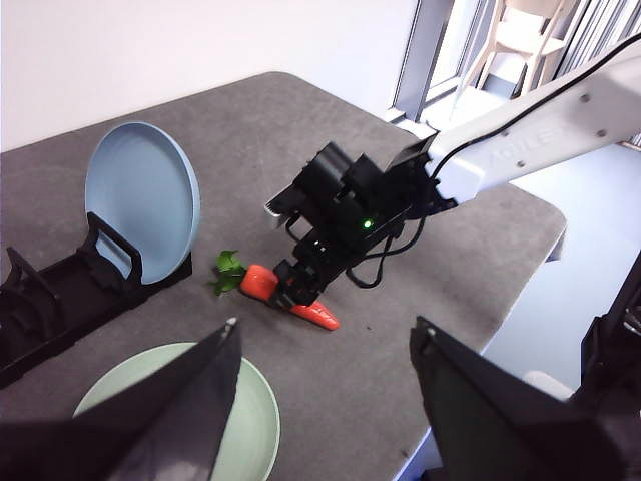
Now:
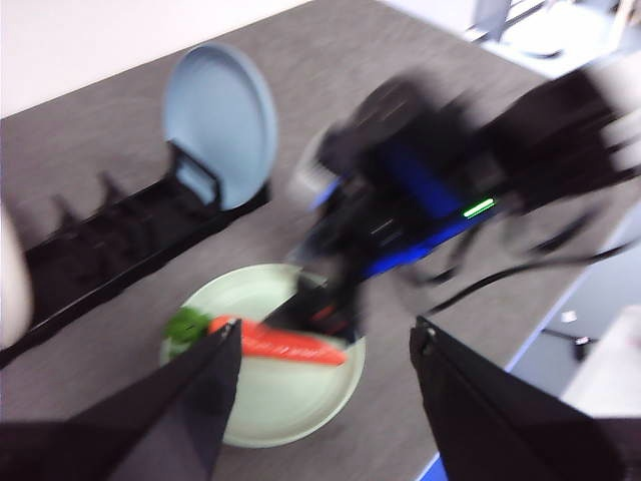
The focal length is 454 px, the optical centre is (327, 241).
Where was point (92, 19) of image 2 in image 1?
[14, 88]
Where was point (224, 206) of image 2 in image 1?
[143, 281]
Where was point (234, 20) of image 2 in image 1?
[165, 94]
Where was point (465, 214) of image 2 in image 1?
moved
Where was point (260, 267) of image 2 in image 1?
[175, 345]
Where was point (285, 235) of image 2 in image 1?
[207, 310]
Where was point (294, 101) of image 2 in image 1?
[222, 174]
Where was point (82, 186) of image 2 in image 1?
out of view
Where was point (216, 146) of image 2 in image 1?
[137, 220]
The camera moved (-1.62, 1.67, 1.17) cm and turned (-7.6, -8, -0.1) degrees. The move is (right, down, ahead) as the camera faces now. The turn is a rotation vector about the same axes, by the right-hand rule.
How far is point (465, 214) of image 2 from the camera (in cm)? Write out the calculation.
Match in image 1: it moved, so can't triangulate
Depth by eye ≈ 29.1 cm
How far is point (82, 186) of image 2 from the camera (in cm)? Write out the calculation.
Match in image 1: out of view, so can't triangulate
Depth by eye ≈ 63.8 cm
